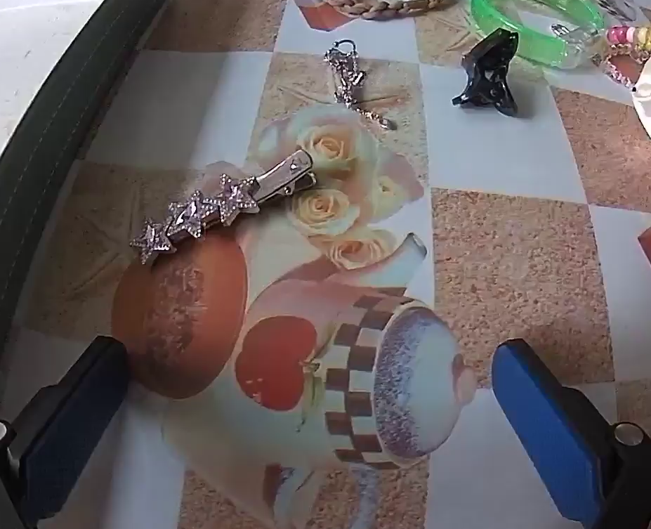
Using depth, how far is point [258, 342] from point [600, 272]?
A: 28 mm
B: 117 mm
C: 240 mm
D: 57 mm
B

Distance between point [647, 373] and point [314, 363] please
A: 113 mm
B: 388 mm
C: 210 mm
A

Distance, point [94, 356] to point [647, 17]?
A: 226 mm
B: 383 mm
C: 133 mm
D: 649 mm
B

